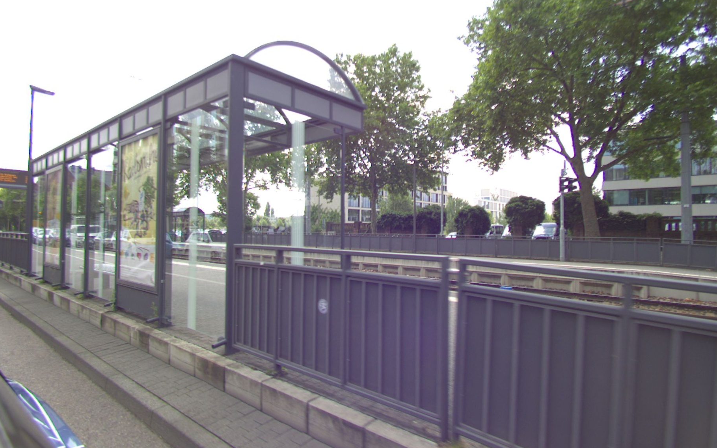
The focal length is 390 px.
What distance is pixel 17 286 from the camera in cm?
861

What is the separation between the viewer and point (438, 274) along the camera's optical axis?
46.0ft

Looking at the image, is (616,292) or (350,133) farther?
(616,292)

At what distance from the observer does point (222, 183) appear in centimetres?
331

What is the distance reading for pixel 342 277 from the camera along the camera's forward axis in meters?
13.9

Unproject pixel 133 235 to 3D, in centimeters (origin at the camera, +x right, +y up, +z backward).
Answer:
(-271, -13, -473)

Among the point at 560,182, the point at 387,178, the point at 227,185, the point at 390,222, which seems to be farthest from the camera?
the point at 390,222

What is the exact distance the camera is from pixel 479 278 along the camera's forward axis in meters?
13.0

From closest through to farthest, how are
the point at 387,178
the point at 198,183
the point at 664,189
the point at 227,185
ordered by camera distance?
the point at 227,185
the point at 198,183
the point at 387,178
the point at 664,189

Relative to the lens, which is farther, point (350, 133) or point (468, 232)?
point (468, 232)

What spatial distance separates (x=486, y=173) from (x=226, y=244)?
26.7 metres

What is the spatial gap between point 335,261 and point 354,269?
118 cm

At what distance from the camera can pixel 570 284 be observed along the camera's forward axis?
1126 centimetres

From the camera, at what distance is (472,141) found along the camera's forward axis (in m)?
25.2

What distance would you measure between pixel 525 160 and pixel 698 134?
1081 centimetres

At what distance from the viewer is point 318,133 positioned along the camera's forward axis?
440cm

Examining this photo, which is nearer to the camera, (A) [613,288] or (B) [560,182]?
(A) [613,288]

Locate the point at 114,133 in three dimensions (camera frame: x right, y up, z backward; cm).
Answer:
(-332, 120, -533)

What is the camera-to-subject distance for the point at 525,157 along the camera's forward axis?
105 ft

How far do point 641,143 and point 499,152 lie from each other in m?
8.25

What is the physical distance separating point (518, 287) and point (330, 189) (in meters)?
23.3

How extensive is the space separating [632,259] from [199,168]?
15.2 m

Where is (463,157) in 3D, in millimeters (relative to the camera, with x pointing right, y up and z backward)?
(6999, 4369, -26310)
